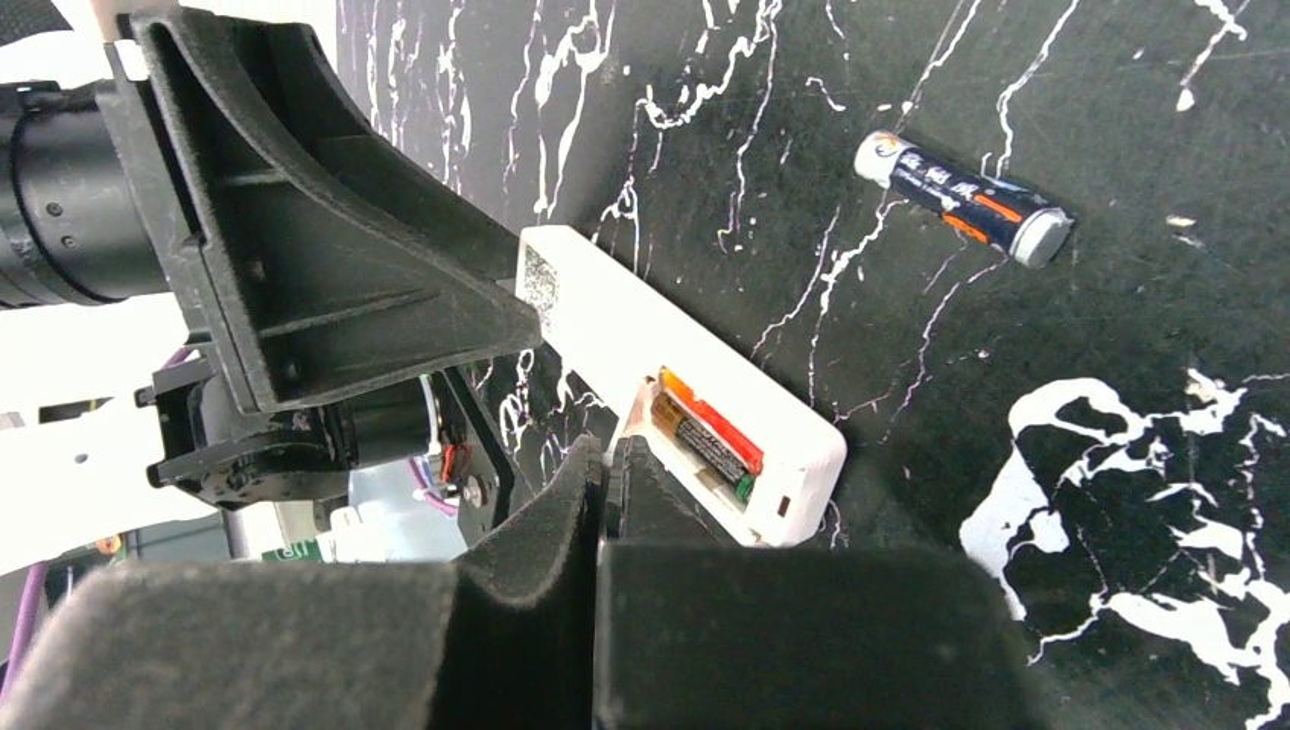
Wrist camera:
Question: Compute the depth of the battery seen at 988,206 in camera coordinates. Roughly is fine. Reply in plain English.
Answer: 5 inches from the camera.

